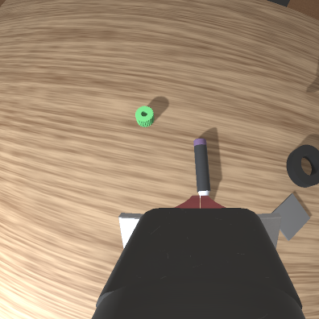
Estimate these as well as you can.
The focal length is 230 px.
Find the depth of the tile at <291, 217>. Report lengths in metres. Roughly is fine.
around 0.26 m

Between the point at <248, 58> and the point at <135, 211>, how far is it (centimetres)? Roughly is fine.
around 31 cm

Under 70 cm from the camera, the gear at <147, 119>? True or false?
true

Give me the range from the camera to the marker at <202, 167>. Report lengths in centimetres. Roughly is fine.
around 28 cm

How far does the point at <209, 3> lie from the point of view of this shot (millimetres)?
around 387 mm

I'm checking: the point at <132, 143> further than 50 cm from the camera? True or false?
false

